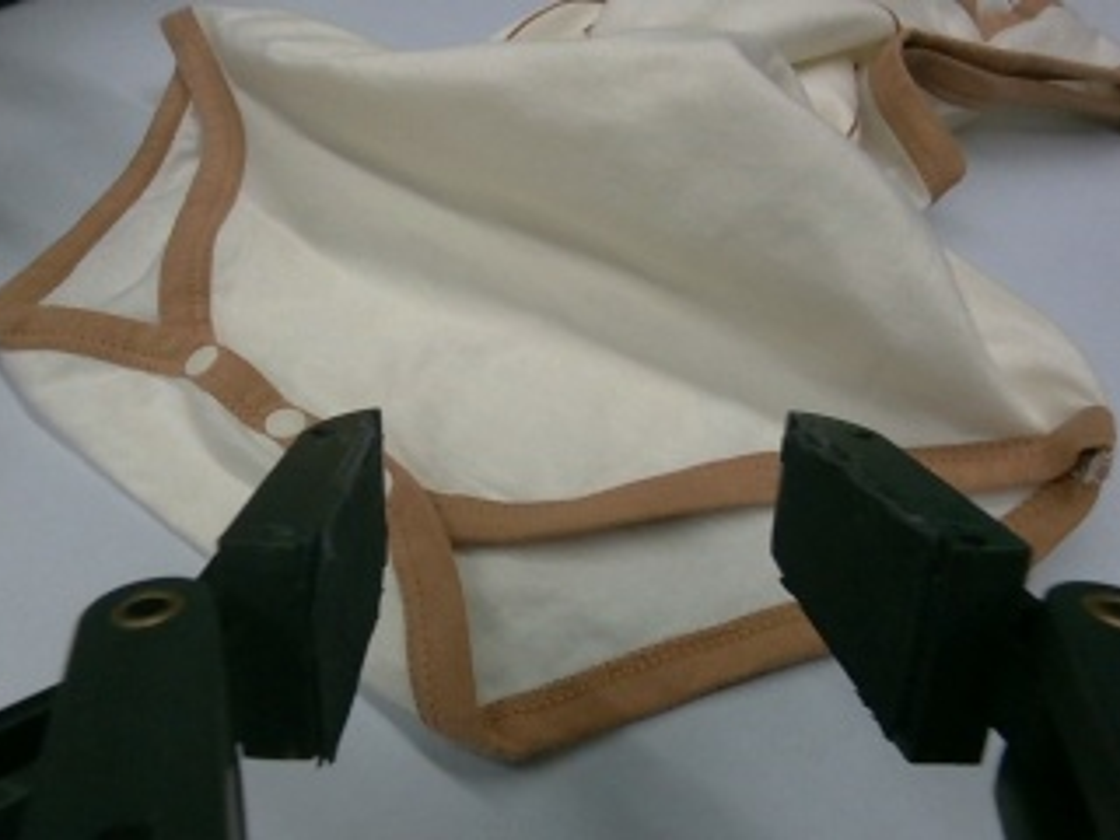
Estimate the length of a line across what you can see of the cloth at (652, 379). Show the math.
Real size ≈ 25.1 cm
Endpoints: (12, 379), (1093, 379)
Size in pixels = 1093 − 12 = 1081 px
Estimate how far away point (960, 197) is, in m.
0.227
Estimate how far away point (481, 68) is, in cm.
18.4
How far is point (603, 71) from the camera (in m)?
0.170
